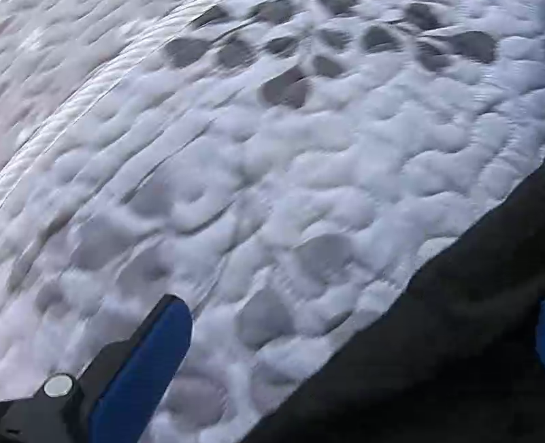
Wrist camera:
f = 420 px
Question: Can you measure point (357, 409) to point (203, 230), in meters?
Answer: Roughly 0.083 meters.

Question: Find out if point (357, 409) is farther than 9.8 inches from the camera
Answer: no

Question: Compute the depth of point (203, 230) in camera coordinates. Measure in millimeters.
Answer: Its depth is about 154 millimeters.

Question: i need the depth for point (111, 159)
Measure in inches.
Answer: It's about 6.5 inches away.

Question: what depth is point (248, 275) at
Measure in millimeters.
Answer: That's 148 millimeters.

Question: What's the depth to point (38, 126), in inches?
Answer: Maybe 6.7 inches.

